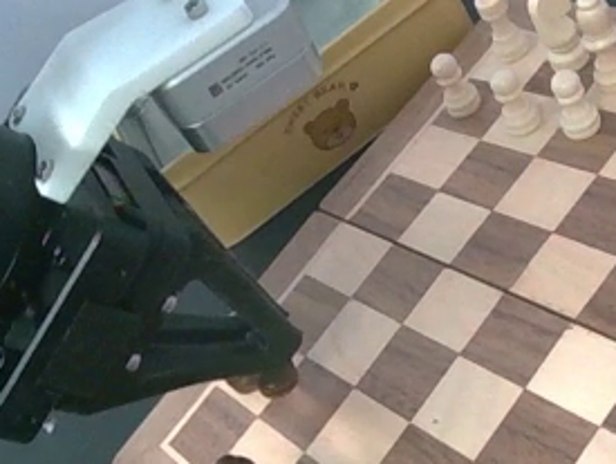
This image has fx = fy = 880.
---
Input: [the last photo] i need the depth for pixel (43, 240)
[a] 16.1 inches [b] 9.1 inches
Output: [b]
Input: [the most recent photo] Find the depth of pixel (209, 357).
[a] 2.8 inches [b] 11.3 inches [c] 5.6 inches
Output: [b]
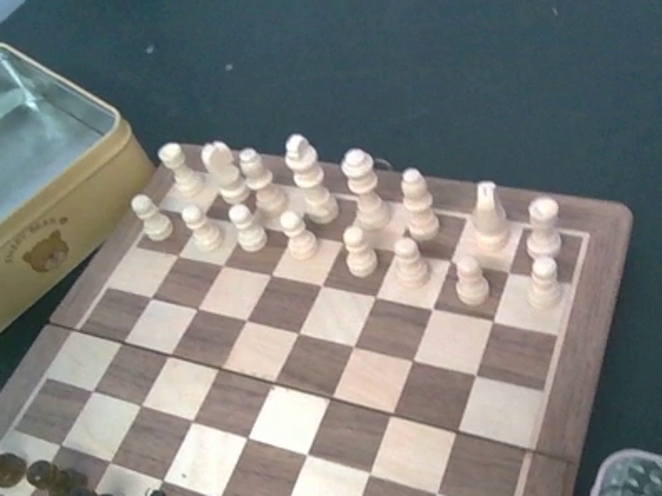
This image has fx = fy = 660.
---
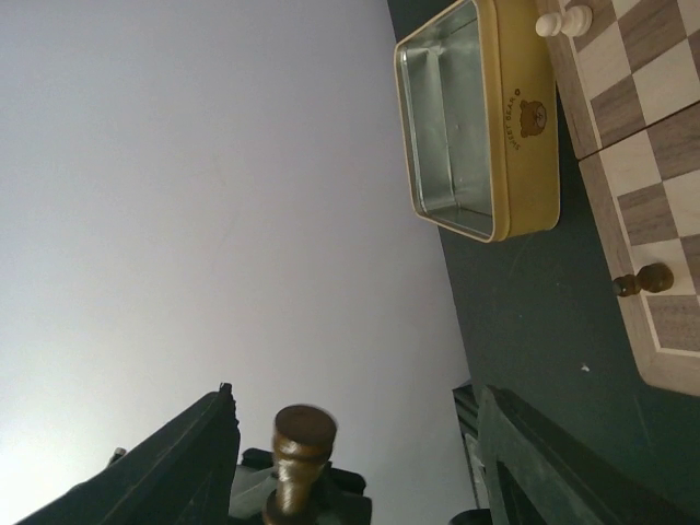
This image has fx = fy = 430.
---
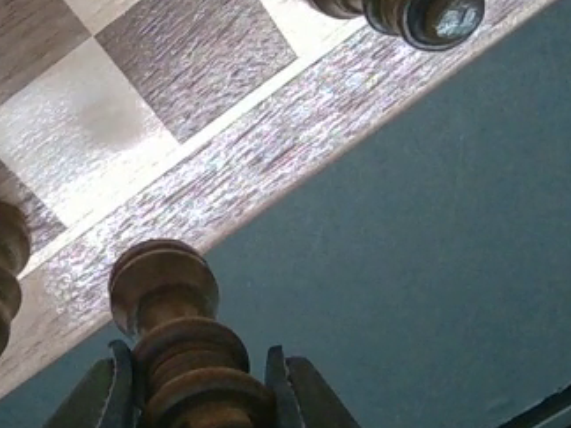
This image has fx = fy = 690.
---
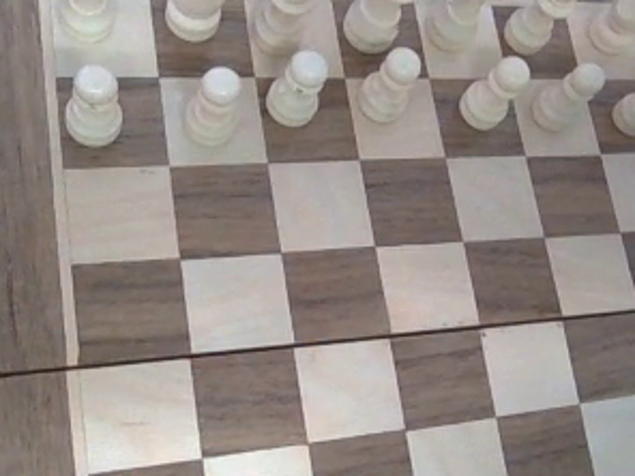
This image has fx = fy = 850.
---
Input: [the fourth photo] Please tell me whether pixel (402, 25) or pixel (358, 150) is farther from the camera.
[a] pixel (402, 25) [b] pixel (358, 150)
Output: [b]
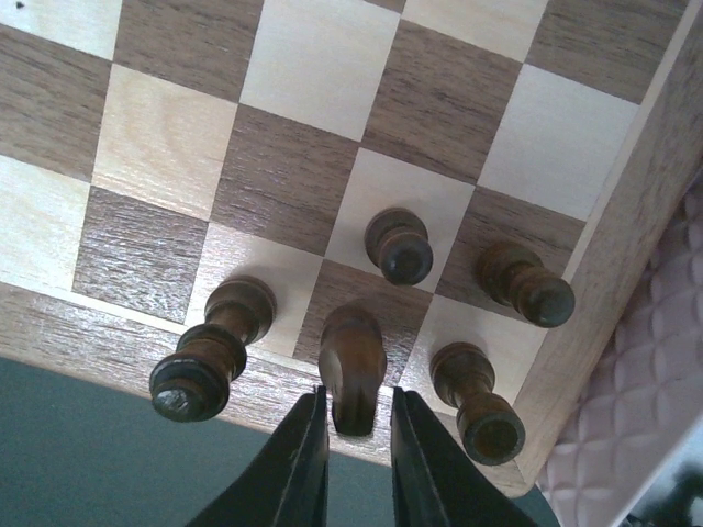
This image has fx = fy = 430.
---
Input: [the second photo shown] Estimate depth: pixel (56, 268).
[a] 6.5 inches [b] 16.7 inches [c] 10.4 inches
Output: [b]
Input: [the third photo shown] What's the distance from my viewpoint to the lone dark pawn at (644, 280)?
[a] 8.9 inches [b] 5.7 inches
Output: [a]
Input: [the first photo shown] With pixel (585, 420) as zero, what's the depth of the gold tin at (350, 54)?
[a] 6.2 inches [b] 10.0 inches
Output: [a]
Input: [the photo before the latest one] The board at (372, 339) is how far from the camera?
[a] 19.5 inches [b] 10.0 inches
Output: [b]
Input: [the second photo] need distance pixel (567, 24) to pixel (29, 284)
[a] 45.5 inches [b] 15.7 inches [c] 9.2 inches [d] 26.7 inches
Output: [b]
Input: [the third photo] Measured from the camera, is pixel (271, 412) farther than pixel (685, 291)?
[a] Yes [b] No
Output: [a]
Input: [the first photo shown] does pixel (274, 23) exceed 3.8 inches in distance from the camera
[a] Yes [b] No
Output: [a]
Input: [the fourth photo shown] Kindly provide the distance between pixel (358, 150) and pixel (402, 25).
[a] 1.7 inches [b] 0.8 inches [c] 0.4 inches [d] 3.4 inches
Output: [d]
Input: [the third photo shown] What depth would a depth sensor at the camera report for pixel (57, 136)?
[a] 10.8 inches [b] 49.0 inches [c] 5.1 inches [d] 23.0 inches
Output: [d]
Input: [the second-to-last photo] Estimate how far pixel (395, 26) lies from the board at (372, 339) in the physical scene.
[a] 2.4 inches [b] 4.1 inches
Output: [b]
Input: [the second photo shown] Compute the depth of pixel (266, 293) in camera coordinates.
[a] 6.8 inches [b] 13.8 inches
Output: [b]
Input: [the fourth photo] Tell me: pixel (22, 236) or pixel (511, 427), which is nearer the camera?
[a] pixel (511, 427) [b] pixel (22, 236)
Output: [b]
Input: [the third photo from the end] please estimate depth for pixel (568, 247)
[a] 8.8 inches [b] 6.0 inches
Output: [a]
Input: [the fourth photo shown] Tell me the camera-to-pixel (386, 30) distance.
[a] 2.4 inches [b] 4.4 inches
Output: [b]
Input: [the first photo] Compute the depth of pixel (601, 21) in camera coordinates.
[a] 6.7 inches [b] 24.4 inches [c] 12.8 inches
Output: [c]
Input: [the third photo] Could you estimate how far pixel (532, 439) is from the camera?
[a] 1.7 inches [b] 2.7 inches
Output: [b]
